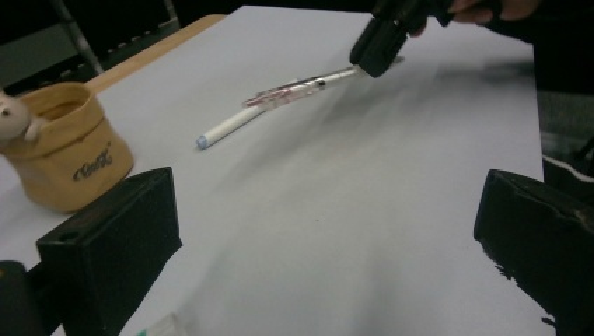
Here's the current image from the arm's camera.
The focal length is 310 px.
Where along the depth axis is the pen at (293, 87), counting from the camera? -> ~23.5 centimetres
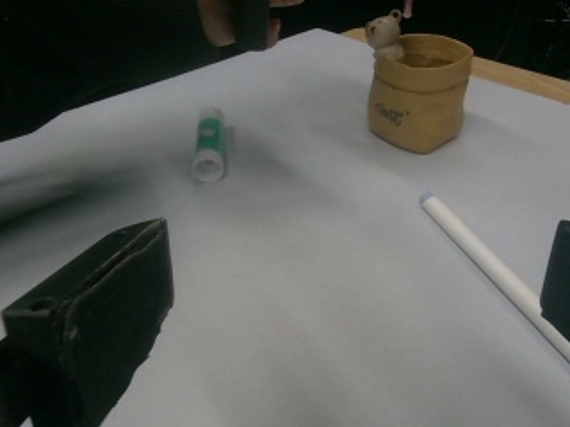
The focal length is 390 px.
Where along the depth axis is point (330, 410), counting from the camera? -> ~18.3 centimetres
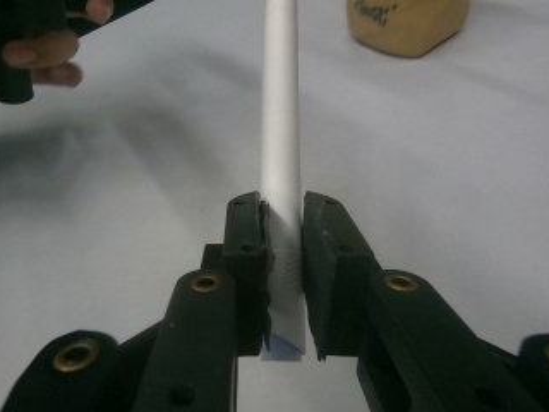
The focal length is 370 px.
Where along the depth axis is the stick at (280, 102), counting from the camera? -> ~9.8 centimetres
